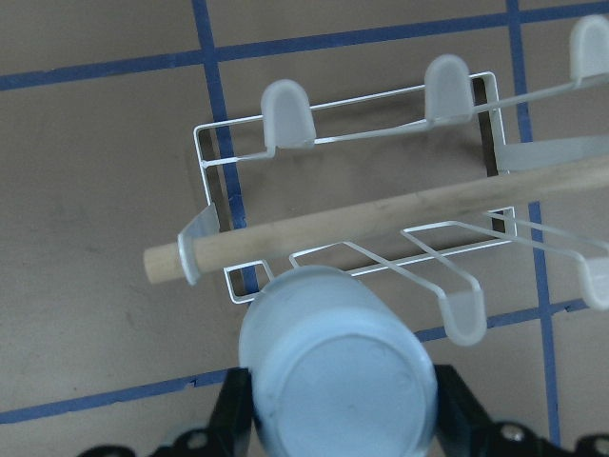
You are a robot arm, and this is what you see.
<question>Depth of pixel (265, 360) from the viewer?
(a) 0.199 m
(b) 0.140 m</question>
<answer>b</answer>
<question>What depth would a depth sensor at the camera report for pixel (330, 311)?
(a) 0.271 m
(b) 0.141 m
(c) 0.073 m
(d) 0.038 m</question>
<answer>b</answer>
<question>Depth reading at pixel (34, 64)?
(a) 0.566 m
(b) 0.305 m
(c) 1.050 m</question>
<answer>b</answer>
